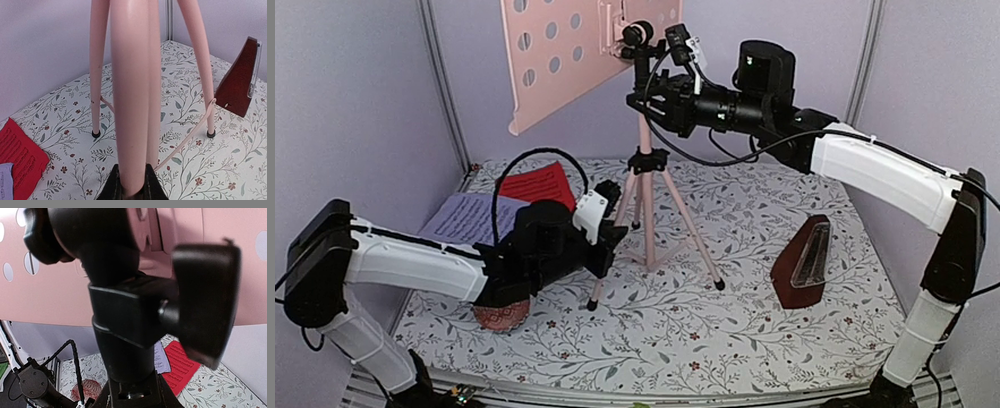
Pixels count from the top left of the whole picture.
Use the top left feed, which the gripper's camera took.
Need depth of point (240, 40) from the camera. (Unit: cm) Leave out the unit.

45.9

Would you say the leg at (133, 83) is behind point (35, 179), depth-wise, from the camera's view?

No

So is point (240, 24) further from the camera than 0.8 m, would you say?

No

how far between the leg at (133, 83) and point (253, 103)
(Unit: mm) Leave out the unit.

477

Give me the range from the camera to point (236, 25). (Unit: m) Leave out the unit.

0.440

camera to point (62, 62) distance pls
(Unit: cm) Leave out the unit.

46.9

